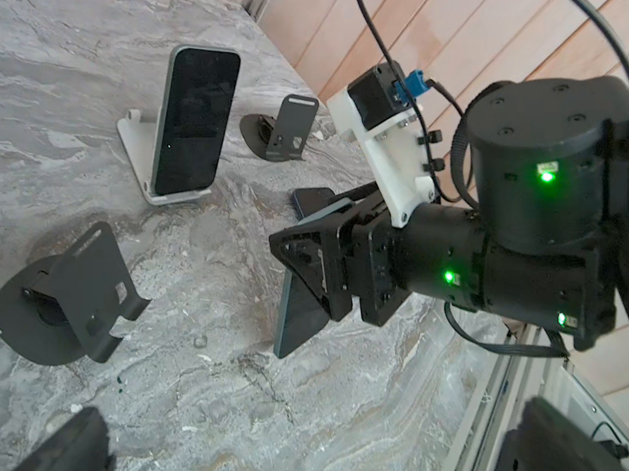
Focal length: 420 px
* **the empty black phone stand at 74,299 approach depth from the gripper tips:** 165 mm.
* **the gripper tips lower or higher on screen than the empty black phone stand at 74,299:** Lower.
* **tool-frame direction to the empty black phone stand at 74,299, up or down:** Down.
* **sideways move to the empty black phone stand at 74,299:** Left 159 mm.
